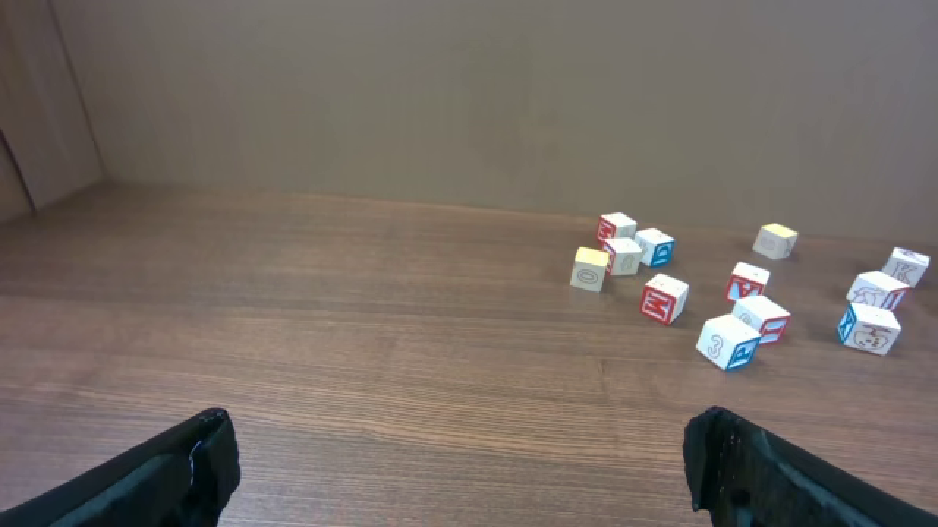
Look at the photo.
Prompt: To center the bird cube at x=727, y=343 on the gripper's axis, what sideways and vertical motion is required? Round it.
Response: Right: 20 cm, down: 14 cm.

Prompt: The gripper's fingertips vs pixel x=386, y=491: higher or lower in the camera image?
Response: Higher.

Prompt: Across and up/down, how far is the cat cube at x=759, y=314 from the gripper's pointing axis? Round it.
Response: Right: 24 cm, down: 14 cm.

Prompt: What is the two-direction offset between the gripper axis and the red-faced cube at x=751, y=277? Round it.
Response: Right: 27 cm, down: 13 cm.

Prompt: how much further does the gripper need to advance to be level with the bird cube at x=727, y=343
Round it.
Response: 23 cm.

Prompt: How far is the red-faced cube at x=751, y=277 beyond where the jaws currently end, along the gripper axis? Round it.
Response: 33 cm.

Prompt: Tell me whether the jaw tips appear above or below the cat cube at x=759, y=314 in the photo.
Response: Below.

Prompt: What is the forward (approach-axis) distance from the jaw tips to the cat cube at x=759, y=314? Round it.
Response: 26 cm.

